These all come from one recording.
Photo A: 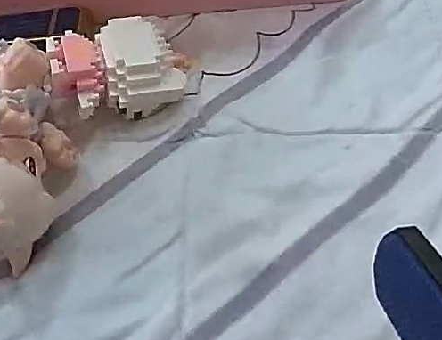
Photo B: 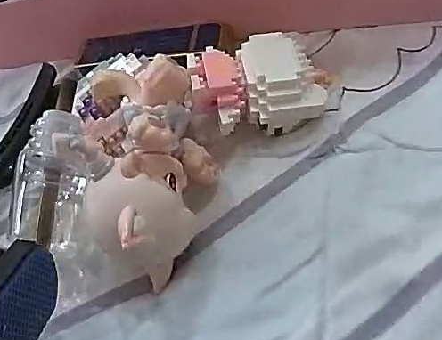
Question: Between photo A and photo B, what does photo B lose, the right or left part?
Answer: Right.

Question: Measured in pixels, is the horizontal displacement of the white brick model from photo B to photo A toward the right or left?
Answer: Left.

